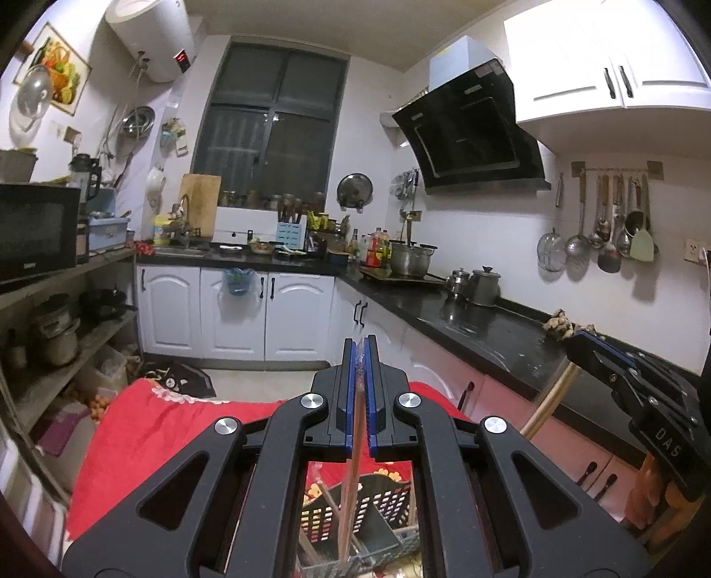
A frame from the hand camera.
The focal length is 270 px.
| the spot at <362, 300>/the spot at <216, 248> farther from lens | The spot at <216, 248>. |
| viewer distance to the spot at <203, 316> | 1.46 metres. |
| nearer the camera, the spot at <311, 339> or the spot at <549, 444> | The spot at <549, 444>. |
| the spot at <299, 198> range from camera | 2.13 metres. |
| the spot at <311, 339> to the spot at <549, 444> dist | 1.53 metres. |
| the spot at <533, 383> observed depth | 0.45 metres. |
| point-to-point distance the spot at <299, 198>–the spot at <362, 300> | 1.22 metres. |
